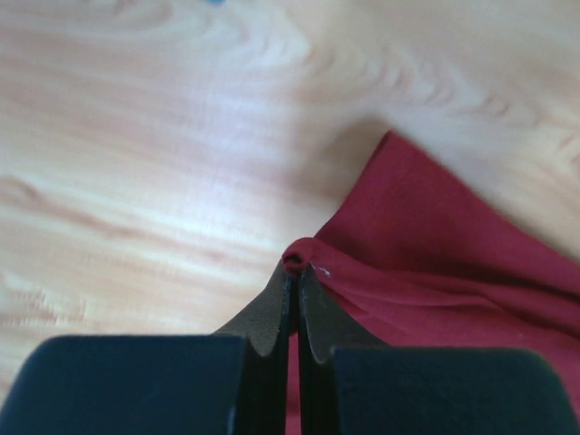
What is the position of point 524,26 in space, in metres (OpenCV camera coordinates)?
(0.106, -0.087, 0.163)

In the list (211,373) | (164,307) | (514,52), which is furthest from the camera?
(164,307)

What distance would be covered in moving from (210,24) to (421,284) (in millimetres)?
171

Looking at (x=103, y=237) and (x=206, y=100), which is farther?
(x=103, y=237)

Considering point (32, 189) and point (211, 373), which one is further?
point (32, 189)

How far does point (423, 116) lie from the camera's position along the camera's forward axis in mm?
183

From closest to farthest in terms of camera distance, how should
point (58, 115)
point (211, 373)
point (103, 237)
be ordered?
point (211, 373)
point (58, 115)
point (103, 237)

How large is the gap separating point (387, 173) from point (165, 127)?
11.8cm

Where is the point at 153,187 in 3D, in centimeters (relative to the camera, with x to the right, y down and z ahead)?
(-7.7, -1.7, 20.6)

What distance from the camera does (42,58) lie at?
17.8cm

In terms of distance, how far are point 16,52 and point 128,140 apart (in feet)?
0.205

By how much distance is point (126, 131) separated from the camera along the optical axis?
193mm

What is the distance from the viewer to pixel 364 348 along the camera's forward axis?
33 mm

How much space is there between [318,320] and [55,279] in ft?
0.726

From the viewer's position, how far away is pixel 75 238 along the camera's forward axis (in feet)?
0.733

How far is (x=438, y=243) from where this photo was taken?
0.658 feet

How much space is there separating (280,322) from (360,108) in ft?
0.430

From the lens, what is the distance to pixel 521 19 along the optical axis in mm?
161

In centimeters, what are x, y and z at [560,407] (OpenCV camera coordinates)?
(2.2, 1.6, 2.9)

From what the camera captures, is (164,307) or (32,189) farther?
(164,307)

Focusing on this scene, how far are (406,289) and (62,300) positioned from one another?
0.731 ft

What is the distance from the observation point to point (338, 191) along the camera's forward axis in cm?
20.3

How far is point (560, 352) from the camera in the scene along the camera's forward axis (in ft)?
0.703
